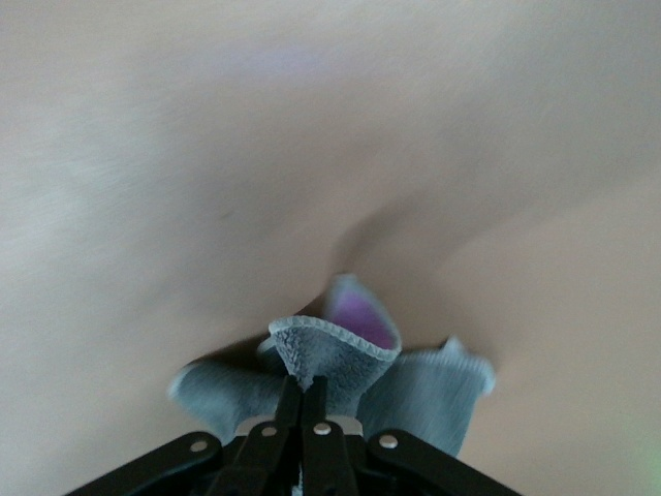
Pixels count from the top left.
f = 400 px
- lens-to-towel near (341, 373) distance: 6.2 inches
- the point at (252, 190) depth from viewpoint: 7.2 inches
- the point at (282, 169) camera range: 7.1 inches
- the point at (145, 432) camera range: 10.6 inches
- the point at (594, 37) range from camera: 6.0 inches
- camera-to-point at (641, 204) distance: 7.4 inches
- the point at (594, 64) depth value: 6.2 inches
